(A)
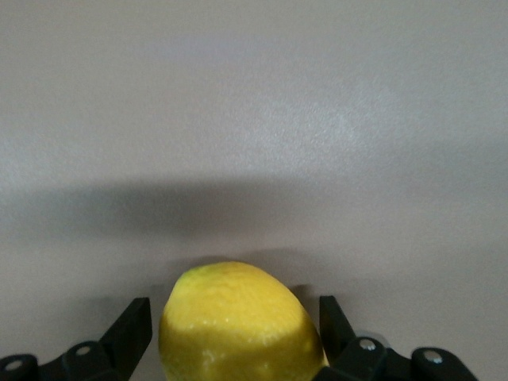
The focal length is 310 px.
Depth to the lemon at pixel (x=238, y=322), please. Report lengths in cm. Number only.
11.9
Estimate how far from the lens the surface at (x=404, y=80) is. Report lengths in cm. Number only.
15.4
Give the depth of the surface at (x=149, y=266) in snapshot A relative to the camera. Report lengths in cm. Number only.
15.9
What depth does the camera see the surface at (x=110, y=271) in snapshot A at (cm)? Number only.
15.9
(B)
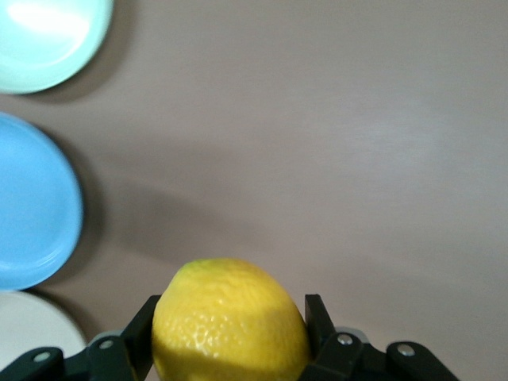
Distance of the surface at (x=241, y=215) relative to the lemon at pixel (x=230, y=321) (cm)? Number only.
23.4
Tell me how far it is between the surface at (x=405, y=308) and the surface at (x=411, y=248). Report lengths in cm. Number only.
7.4
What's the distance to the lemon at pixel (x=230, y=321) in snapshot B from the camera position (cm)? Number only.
11.3
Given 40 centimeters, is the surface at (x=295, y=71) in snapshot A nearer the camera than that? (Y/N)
Y
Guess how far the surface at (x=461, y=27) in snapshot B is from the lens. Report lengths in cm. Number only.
30.7
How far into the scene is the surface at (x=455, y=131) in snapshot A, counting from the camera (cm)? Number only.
15.6
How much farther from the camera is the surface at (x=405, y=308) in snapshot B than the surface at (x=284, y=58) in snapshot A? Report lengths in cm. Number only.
20.7
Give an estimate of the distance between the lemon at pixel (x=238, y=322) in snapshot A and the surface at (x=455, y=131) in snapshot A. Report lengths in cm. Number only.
14.2
